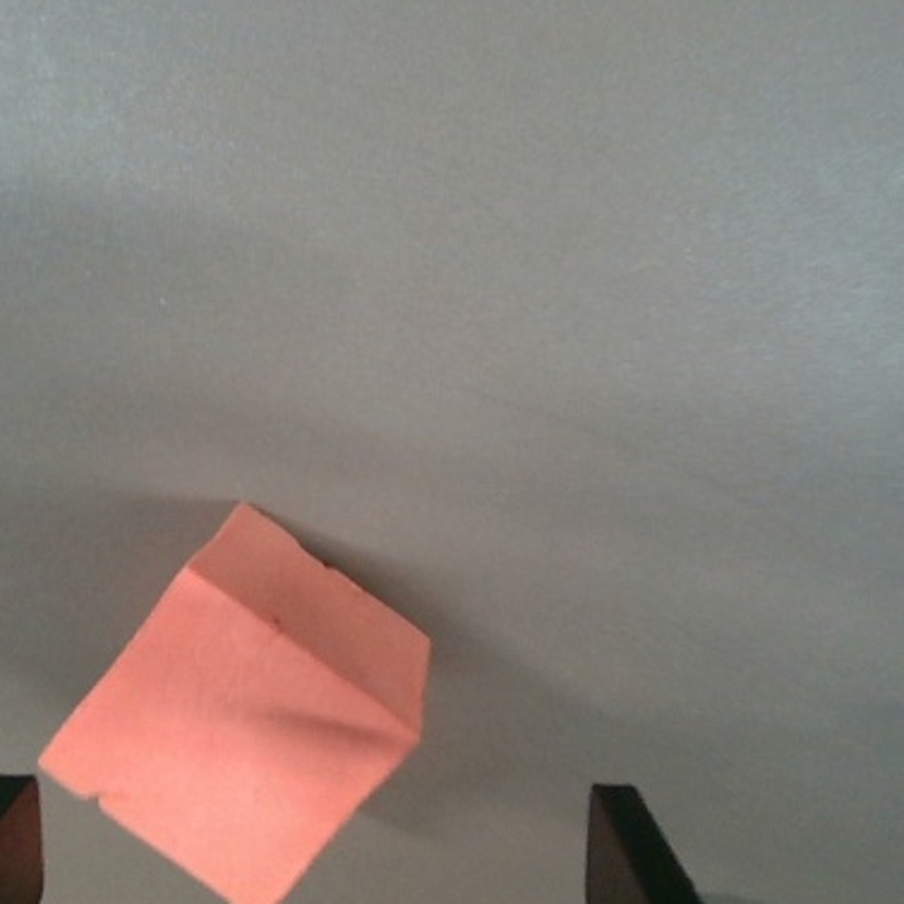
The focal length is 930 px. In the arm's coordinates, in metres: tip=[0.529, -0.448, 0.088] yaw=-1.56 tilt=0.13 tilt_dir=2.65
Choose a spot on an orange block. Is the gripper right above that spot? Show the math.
Orange block: pixel (257, 708)
Going straight down, the gripper lands at: (336, 744)
Error right in the image ≈ -0.017 m
Error up in the image ≈ 0.008 m
Image right, in the arm's axes = (cos(yaw), sin(yaw)) = (cos(-1.56), sin(-1.56)) = (0.011, -1.000)
Image up, in the arm's axes = (-sin(yaw), cos(yaw)) = (1.000, 0.011)
Move = error right × image right + error up × image up = -0.017 × (0.011, -1.000) + 0.008 × (1.000, 0.011) = (0.008, 0.017) m
New position = tip + move = (0.529, -0.448) + (0.008, 0.017) = (0.537, -0.431) m
Length of the move = √(0.008² + 0.017²) = 0.019 m
Lined up (within 0.02 m)? 0.019 < 0.02, so yes
